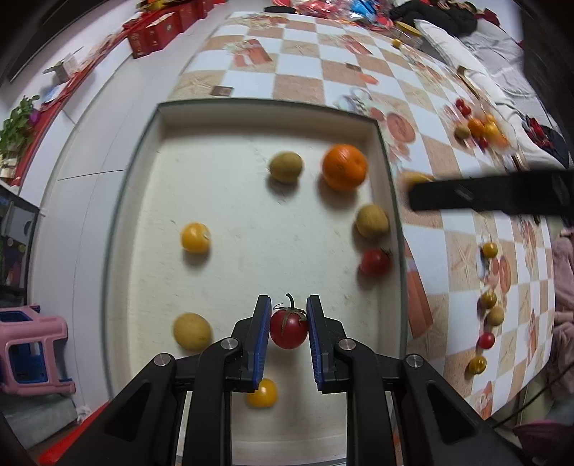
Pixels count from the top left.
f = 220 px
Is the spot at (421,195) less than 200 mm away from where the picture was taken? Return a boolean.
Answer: True
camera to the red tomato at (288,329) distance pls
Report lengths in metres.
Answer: About 0.115 m
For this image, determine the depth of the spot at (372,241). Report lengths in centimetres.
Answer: About 17.8 cm
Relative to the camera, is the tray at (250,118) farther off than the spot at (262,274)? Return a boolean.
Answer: True
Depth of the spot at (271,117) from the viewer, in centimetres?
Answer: About 18.2 cm
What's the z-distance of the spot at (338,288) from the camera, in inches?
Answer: About 6.5 in
